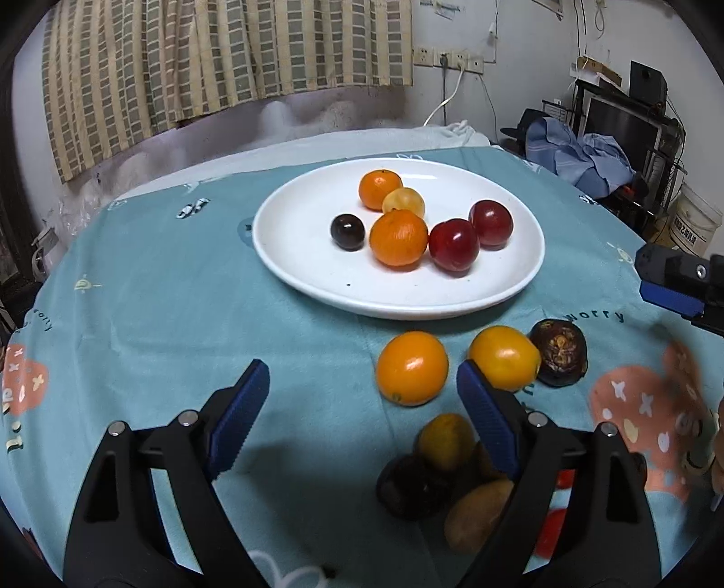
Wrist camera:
Operator: Tell me the depth offset from point (197, 419) to the white plate located at (312, 267). A rough figure will do. Answer in a sentence.
Robot: It's 15 centimeters farther away.
Operator: depth of point (331, 371)
A rough figure will do. Answer in a sentence.
Robot: Its depth is about 16 centimeters.
Operator: Which would the camera see as farther away: point (315, 158) or the loose orange located at (412, 367)? Tell me briefly.
Robot: Probably point (315, 158).
Operator: Quick one: depth of the round counter located at (181, 294)? A rough figure will do. Answer in a sentence.
Robot: The camera is 20 centimeters from the round counter located at (181, 294).
Operator: Point (325, 330) or point (520, 244), farther from camera? Answer in a sentence.
Robot: The farther one is point (520, 244).
